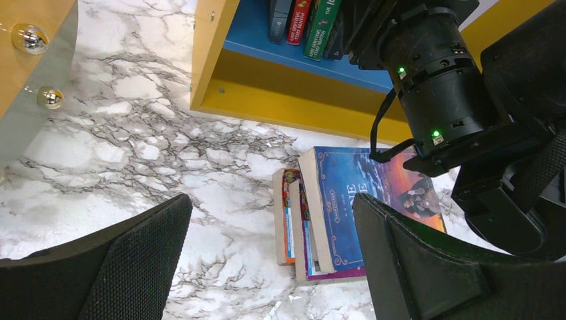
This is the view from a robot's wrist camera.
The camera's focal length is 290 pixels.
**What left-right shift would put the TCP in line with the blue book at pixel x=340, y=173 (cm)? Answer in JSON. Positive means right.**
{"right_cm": 7.7}

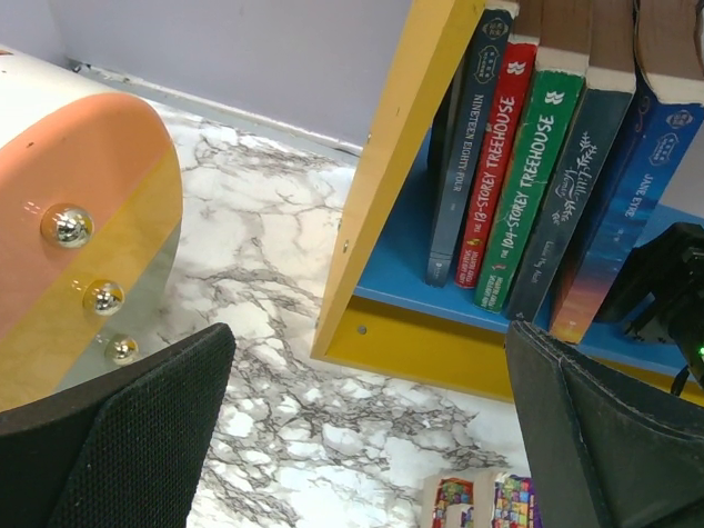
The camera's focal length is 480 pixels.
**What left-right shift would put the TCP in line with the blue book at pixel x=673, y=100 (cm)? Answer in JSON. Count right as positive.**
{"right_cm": 13.9}

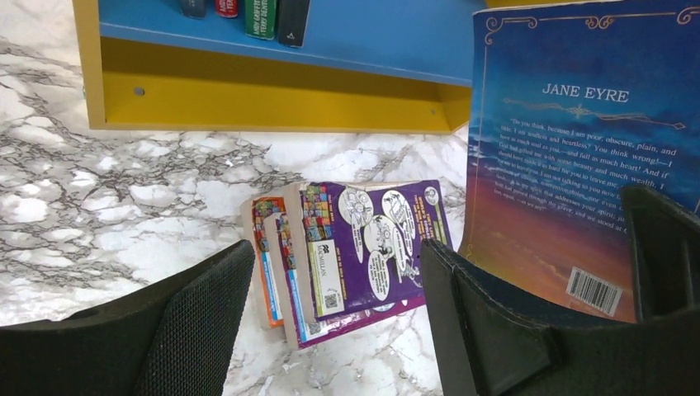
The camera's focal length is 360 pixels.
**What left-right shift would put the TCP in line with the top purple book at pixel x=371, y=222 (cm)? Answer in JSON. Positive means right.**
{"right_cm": 2.7}

